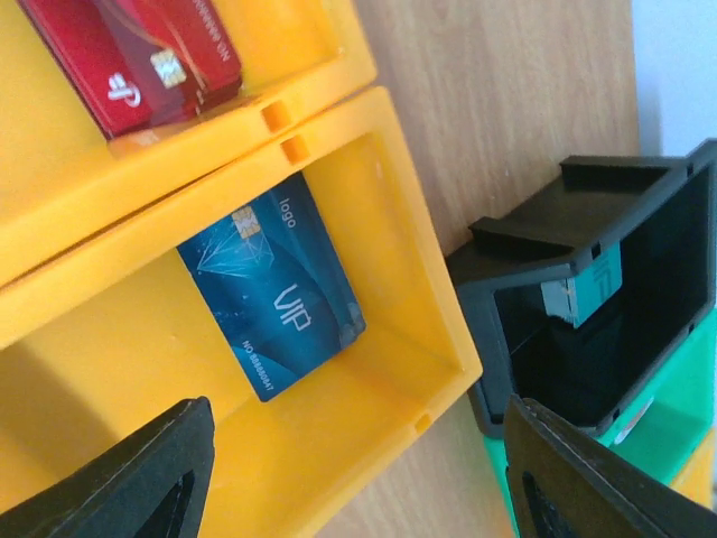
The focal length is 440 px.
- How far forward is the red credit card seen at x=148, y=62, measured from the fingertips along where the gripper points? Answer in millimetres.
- 92 millimetres
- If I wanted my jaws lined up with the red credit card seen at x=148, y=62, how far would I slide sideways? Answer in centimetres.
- left: 7.2 centimetres
